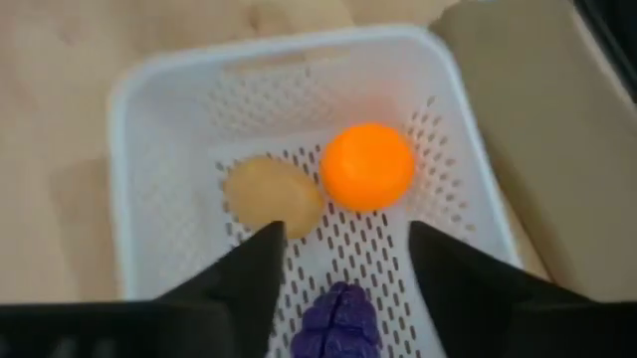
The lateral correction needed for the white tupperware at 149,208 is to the left.
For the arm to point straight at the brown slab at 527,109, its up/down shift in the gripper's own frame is 2.7 centimetres up.
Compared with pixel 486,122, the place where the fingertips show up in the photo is lower.
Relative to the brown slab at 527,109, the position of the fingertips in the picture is lower.
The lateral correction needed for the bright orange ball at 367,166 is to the right.
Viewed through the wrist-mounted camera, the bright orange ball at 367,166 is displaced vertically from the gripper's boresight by 0.5 centimetres up.
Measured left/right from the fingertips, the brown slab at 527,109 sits 13.1 centimetres right.
